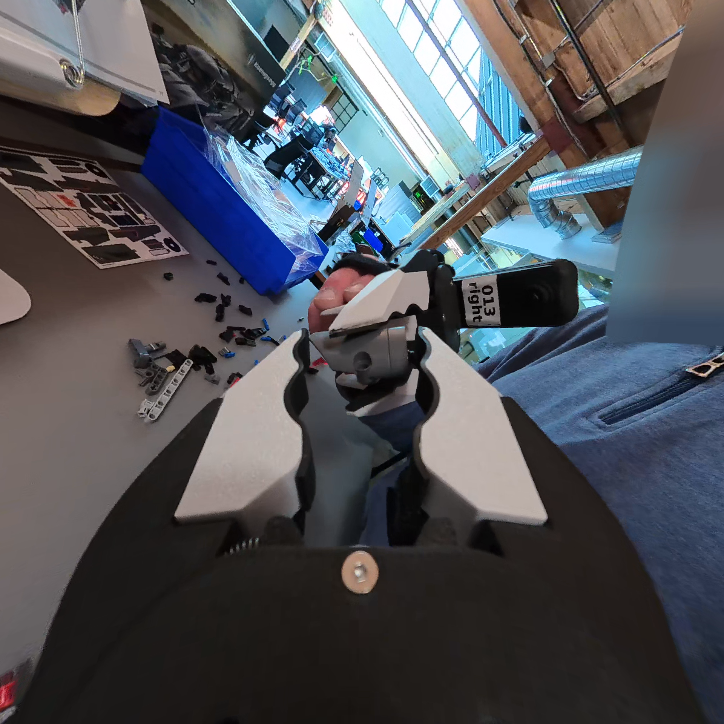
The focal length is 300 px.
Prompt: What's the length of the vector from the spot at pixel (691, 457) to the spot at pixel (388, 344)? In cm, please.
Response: Roughly 23.0 cm.

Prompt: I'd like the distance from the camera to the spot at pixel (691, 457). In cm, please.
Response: Roughly 20.2 cm.

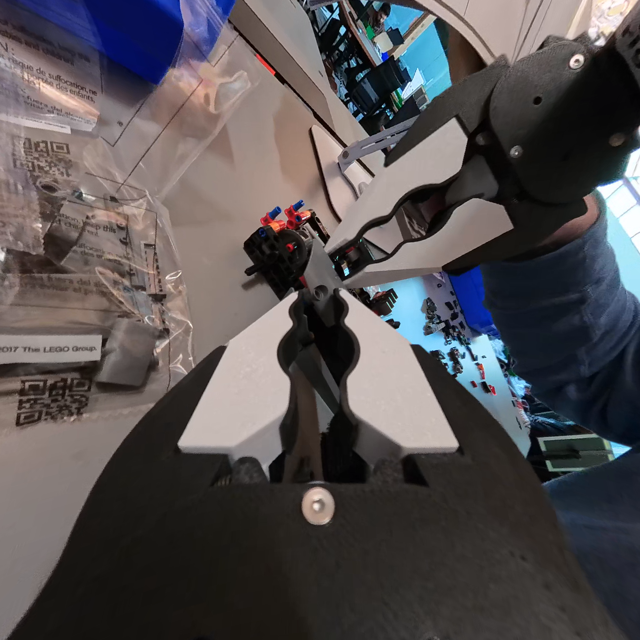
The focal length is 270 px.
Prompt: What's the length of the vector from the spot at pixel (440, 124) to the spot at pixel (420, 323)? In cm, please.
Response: Roughly 30.4 cm.

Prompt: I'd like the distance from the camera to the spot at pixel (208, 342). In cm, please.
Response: Roughly 14.1 cm.

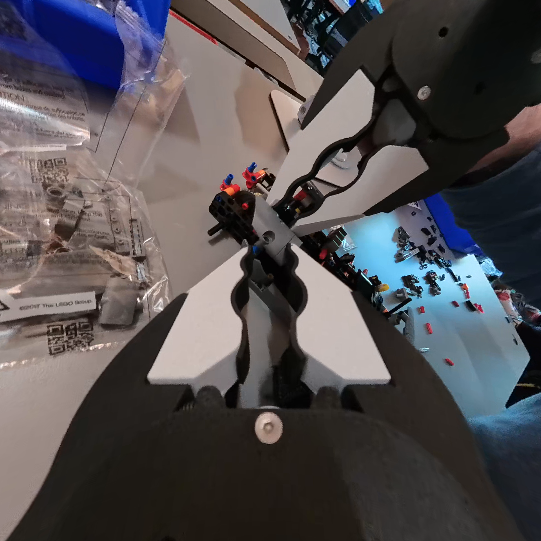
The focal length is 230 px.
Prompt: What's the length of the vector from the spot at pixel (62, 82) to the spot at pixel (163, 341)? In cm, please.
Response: Roughly 17.5 cm.

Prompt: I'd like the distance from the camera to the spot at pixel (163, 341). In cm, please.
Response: Roughly 7.3 cm.

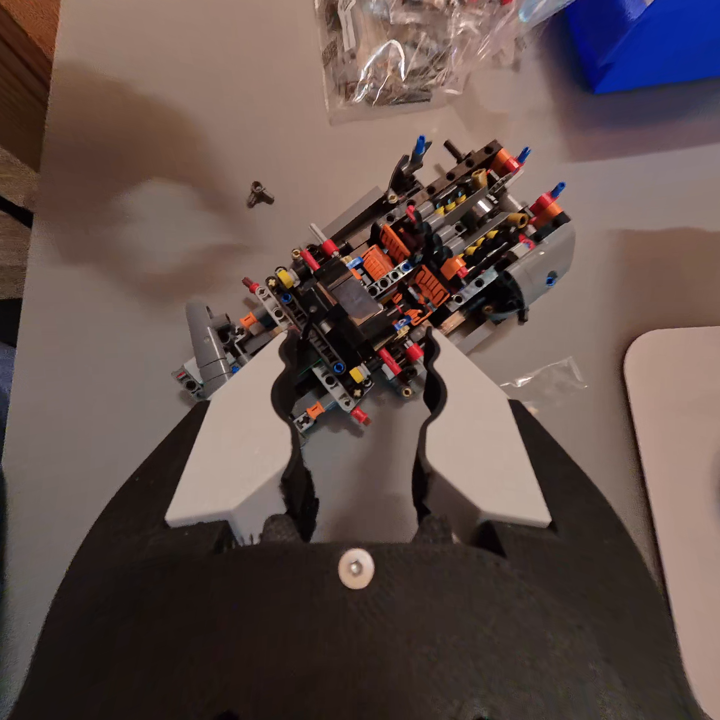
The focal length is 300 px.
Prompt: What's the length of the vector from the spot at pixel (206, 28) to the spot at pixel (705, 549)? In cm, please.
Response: Roughly 49.0 cm.

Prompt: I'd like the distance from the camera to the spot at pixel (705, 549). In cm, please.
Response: Roughly 18.0 cm.

